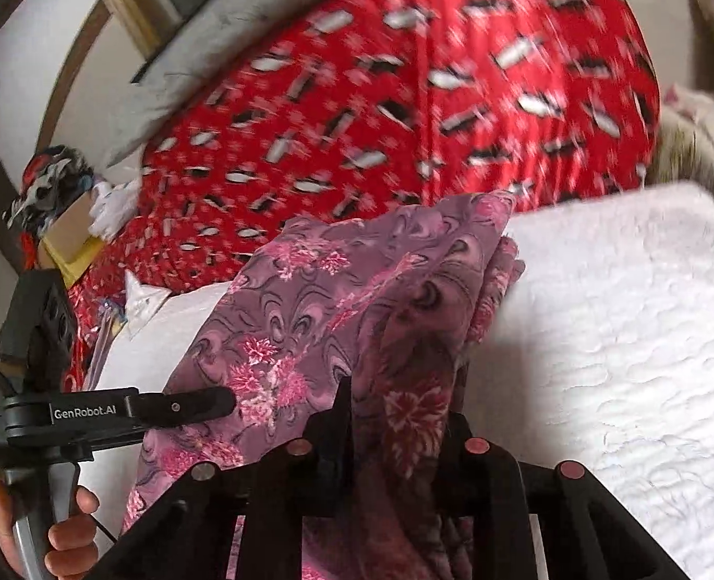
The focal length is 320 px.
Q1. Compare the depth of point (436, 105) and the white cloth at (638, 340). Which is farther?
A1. Point (436, 105).

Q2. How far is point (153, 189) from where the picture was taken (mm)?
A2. Roughly 465 millimetres.

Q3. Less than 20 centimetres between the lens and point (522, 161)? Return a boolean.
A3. False

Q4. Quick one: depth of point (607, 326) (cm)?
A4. Roughly 15.8 centimetres.

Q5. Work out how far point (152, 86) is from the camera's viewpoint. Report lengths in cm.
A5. Roughly 29.8 centimetres.

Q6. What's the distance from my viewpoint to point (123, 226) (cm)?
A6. Roughly 63.8 centimetres.

